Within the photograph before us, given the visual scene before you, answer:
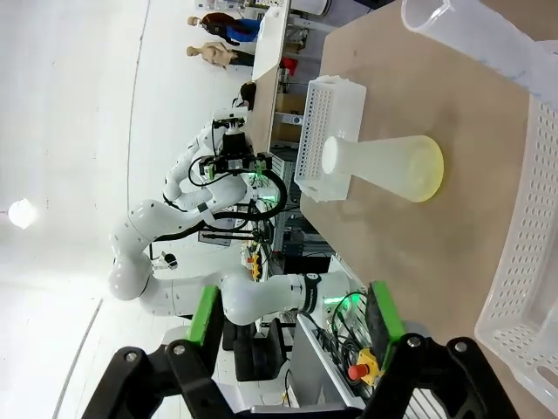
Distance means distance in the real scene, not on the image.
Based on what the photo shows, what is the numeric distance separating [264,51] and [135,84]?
2.239 meters

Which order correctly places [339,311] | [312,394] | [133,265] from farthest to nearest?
[312,394]
[339,311]
[133,265]

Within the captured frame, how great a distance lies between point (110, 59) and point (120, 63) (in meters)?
0.157

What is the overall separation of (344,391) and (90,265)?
4001 millimetres

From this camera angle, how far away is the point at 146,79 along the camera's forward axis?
341.3 centimetres

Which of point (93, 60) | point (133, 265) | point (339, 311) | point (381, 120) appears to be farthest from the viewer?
point (93, 60)

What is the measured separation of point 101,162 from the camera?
3.597 metres

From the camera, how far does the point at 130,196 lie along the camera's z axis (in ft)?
12.581

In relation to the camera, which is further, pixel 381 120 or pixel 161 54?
pixel 161 54

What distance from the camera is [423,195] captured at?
448 millimetres

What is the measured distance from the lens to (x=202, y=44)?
3461 mm

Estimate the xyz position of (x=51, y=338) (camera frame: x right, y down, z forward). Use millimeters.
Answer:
(-2189, 1170, 2293)

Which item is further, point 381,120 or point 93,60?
point 93,60

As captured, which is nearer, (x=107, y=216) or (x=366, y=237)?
(x=366, y=237)

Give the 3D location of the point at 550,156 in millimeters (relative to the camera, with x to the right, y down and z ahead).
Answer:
(250, -54, 214)

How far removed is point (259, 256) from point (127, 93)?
9.074ft

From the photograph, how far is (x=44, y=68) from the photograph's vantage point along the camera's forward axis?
2964 millimetres

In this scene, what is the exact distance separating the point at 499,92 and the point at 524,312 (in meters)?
0.264

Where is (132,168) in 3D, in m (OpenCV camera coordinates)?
(-1.893, -0.603, 3.731)

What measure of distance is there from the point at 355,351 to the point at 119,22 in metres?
4.204

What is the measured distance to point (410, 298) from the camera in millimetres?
476

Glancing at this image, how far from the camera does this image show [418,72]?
0.470 meters

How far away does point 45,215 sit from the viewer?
140.13 inches
